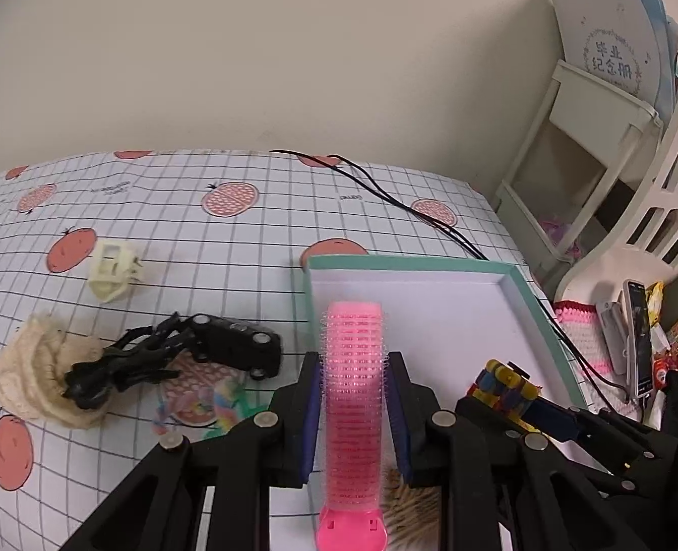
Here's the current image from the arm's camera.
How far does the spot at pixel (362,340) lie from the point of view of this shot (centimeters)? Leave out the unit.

11.1

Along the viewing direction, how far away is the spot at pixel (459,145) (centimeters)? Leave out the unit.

47.1

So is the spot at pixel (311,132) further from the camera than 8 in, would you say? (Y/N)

Y

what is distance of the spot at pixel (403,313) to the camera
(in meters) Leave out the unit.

0.260

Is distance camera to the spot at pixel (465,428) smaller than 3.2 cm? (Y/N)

N

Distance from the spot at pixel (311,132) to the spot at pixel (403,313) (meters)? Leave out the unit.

0.320

